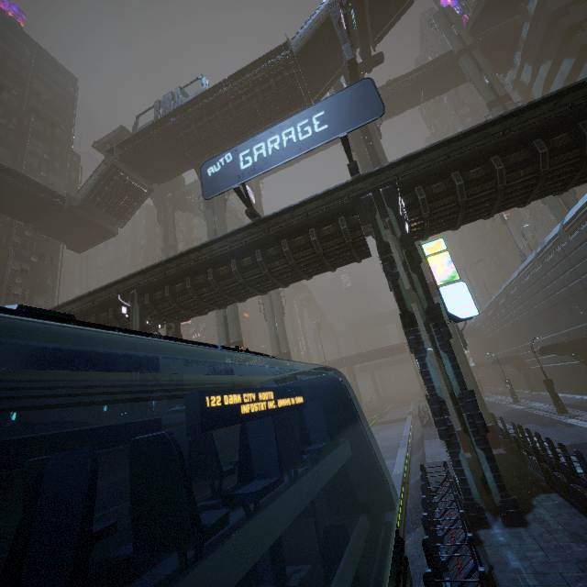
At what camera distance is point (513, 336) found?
40281 mm

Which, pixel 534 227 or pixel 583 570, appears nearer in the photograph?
pixel 583 570

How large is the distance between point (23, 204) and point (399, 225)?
110 ft

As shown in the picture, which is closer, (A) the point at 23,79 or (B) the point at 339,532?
(B) the point at 339,532

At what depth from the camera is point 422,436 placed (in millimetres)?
26234

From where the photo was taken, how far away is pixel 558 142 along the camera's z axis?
10.1 m

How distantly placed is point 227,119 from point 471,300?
2467cm

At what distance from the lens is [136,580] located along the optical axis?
257 centimetres

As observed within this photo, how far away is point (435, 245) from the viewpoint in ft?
36.6

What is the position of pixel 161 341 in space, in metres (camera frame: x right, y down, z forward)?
(-1.30, 0.48, 2.91)

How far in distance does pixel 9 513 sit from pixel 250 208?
11.0 metres

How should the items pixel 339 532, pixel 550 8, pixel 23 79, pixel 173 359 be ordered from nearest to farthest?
1. pixel 173 359
2. pixel 339 532
3. pixel 550 8
4. pixel 23 79

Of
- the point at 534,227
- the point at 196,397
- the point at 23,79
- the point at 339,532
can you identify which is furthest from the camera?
the point at 534,227

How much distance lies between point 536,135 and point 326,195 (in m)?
7.52

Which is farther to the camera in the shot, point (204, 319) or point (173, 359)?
point (204, 319)

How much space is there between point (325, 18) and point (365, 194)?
19.8m

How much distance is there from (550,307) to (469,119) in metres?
52.7

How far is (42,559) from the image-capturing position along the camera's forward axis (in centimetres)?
136

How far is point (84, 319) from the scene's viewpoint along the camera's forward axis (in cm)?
1725

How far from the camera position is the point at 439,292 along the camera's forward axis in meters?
10.6

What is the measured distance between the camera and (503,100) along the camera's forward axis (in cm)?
3206

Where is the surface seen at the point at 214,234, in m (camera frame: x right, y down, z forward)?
(-7.76, -5.79, 28.70)

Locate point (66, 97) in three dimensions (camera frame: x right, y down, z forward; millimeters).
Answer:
(-36859, -31796, 47656)
